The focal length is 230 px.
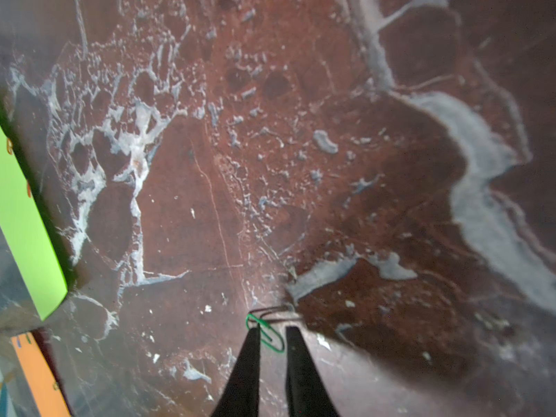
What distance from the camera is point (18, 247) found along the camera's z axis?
26.3cm

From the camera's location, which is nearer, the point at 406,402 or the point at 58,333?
the point at 406,402

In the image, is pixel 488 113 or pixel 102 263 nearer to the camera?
pixel 488 113

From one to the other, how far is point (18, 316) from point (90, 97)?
375mm

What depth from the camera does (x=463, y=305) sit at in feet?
0.244

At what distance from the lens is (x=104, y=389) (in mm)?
226

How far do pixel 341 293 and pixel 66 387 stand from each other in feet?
1.262

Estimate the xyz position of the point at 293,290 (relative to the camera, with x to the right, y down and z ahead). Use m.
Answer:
(0.007, 0.033, 0.102)

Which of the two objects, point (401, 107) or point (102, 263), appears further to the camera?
point (102, 263)

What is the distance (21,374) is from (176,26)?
1.957 ft

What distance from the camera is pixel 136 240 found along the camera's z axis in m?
0.151

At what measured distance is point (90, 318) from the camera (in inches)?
8.24

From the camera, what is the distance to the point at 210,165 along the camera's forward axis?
110 millimetres

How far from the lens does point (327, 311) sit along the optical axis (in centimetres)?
9.7

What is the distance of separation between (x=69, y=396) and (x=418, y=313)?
0.408m

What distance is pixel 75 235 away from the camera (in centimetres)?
19.1

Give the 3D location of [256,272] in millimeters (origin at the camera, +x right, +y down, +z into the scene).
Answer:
(-10, 28, 109)
